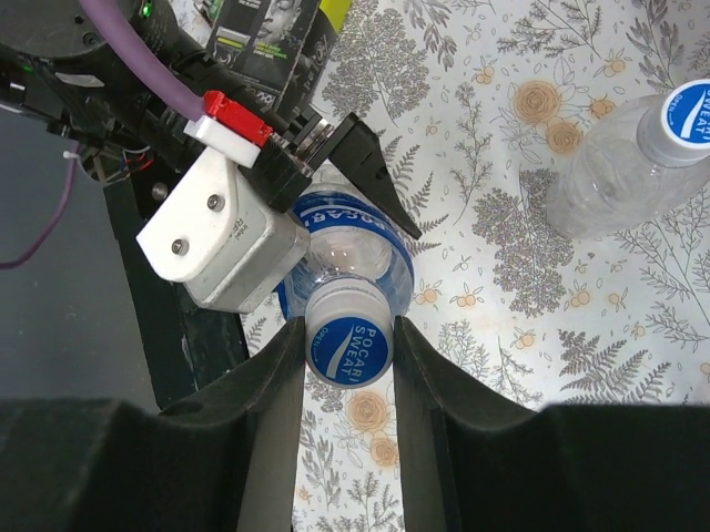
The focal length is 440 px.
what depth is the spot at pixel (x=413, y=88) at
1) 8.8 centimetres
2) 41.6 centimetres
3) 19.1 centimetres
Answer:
2
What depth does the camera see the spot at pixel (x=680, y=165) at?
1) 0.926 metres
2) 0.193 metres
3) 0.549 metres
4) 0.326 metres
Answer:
2
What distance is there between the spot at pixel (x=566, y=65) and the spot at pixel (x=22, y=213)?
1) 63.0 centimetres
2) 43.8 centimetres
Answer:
1
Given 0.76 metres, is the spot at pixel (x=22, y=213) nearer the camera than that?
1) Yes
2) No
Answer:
1
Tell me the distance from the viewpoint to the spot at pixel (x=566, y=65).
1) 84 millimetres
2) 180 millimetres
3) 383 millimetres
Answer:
3
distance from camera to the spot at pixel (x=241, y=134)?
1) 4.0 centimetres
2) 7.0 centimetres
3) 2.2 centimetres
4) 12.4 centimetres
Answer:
4
